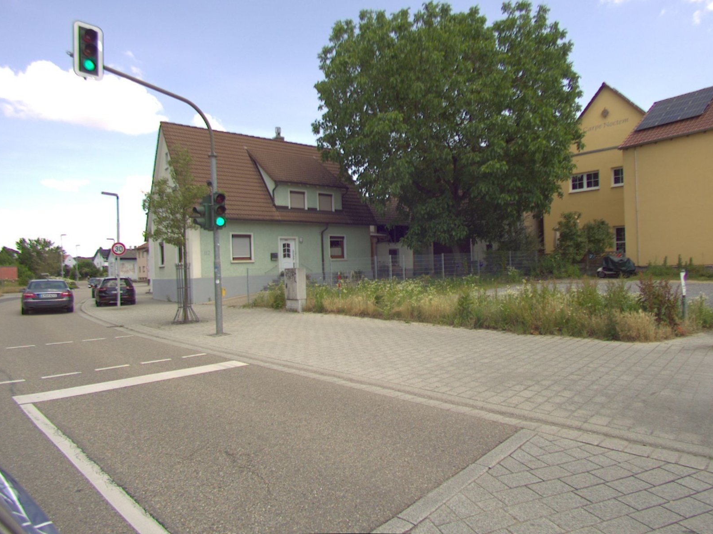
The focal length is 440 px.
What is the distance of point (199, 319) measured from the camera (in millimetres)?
14489

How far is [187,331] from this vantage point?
11704mm

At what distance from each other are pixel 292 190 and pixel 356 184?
12.9 feet

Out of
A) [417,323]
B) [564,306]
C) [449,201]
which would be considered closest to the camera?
[564,306]

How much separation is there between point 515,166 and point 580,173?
12.0 metres

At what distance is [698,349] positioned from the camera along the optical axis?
286 inches

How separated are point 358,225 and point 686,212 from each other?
17.2m

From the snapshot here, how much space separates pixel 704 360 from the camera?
660cm

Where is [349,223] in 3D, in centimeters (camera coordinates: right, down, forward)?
(-44, -256, 2693)

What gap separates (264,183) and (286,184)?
1.39 m

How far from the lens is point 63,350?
902cm

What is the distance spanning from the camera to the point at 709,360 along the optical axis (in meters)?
6.57

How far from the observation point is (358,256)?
28.2 m

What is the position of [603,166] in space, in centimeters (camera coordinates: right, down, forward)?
(1626, -644, 2915)

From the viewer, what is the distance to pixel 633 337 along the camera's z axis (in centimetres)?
828

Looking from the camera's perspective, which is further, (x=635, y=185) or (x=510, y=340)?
(x=635, y=185)

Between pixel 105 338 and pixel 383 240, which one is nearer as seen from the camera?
pixel 105 338

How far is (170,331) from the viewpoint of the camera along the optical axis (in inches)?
468

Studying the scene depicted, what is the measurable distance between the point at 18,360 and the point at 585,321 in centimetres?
1074

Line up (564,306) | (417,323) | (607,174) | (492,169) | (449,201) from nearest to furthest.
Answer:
(564,306) → (417,323) → (492,169) → (449,201) → (607,174)

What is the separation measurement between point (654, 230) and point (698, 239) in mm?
1938

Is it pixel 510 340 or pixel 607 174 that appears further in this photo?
pixel 607 174

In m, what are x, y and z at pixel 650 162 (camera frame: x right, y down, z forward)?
(14.89, -5.16, 22.41)
